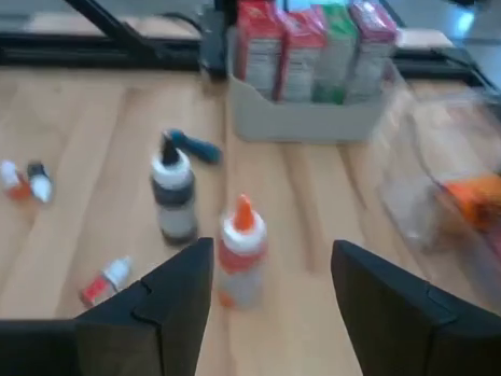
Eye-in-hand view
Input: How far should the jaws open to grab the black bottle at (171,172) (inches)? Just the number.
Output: 1.2
